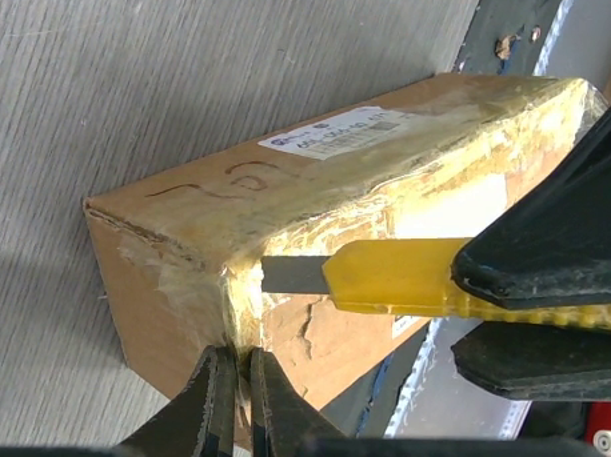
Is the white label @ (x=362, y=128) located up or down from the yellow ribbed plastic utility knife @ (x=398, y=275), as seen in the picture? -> Up.
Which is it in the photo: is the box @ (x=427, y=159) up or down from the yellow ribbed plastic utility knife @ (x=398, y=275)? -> Up.
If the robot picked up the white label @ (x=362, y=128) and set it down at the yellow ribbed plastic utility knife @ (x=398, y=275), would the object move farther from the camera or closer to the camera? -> Closer.
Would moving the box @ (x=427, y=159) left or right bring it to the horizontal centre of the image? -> Left.
